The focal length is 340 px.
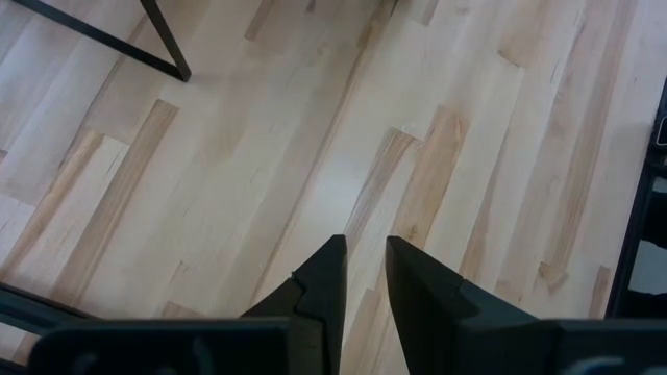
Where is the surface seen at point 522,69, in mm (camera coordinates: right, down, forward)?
(232, -152, 416)

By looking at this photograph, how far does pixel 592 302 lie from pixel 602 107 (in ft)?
0.81

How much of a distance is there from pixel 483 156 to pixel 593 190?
15.2cm

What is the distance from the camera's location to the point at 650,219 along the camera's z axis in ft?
1.36

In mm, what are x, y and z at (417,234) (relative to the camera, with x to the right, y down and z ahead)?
(85, 46, 354)

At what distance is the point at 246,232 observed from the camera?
0.32m

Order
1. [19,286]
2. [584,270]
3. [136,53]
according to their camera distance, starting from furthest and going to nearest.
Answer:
1. [584,270]
2. [136,53]
3. [19,286]

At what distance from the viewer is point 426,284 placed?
71 mm

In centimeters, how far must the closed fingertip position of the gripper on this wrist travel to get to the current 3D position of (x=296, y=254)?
22.7

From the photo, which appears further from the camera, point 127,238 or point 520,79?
point 520,79

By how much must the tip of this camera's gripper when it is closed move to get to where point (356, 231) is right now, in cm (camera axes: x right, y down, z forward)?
(1.1, 2.2, 23.3)

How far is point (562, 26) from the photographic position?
44.0 cm

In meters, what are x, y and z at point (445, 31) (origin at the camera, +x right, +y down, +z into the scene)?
(0.131, -0.191, 0.402)

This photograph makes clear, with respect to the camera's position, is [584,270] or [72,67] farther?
[584,270]

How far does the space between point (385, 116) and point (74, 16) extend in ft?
1.05

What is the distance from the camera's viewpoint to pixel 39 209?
0.950 ft

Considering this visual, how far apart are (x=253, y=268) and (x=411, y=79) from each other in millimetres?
265

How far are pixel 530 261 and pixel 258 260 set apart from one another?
0.974 feet

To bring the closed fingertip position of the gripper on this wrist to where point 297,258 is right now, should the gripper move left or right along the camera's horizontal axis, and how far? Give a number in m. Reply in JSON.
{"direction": "left", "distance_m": 0.047}

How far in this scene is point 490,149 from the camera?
0.39m

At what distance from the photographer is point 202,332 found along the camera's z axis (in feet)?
0.11

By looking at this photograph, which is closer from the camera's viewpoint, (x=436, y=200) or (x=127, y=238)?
(x=127, y=238)

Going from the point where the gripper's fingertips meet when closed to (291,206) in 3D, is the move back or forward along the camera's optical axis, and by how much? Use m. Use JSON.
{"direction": "forward", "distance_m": 0.224}

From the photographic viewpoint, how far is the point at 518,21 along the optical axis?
0.43m

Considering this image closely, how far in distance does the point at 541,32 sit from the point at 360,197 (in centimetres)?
33.1

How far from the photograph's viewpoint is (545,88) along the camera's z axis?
0.42 metres

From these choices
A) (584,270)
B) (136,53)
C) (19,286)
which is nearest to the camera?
(19,286)
